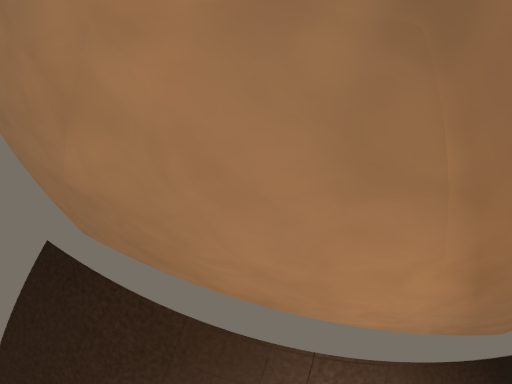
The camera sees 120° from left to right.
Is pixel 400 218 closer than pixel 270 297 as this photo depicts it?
Yes

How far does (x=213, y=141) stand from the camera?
58.1cm

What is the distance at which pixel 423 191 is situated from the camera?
49.6 cm

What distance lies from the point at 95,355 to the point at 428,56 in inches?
106.87

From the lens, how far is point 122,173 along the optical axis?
848 millimetres

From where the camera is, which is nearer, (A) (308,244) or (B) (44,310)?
(A) (308,244)

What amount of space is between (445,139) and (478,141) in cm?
8.1

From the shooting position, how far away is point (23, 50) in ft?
1.47

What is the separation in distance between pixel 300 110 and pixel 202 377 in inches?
81.73

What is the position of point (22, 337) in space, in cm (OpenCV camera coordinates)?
(-247.9, 154.4, 140.7)

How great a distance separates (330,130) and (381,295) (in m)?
1.05

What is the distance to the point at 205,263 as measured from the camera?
1406mm

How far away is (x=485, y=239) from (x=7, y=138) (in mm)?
2557

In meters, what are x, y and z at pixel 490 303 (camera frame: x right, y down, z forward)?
(1.451, 0.690, 0.902)

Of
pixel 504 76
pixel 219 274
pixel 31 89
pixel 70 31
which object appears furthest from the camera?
pixel 219 274

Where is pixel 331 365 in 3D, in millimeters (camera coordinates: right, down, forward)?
(645, 1482, 1662)

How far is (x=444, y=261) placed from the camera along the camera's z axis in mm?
695

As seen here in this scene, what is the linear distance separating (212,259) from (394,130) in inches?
44.69

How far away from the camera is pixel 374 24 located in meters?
0.28

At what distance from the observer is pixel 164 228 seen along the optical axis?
1.15m

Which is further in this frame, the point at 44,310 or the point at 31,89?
the point at 44,310

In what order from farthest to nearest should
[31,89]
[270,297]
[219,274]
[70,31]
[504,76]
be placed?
[270,297], [219,274], [31,89], [70,31], [504,76]

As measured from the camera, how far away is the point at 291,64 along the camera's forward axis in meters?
0.38
